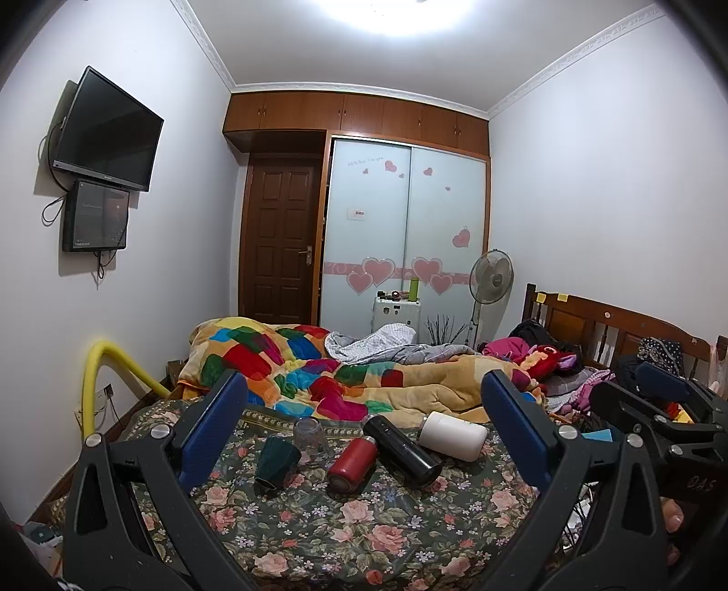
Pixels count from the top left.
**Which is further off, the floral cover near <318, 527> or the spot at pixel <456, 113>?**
the spot at pixel <456, 113>

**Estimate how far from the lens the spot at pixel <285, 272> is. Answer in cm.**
~289.3 cm

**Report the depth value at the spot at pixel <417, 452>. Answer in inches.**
~17.5 in

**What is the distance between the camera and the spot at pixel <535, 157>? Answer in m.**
~1.610 m

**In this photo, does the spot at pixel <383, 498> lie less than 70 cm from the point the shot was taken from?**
yep

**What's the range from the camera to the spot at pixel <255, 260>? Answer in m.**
~2.843 m

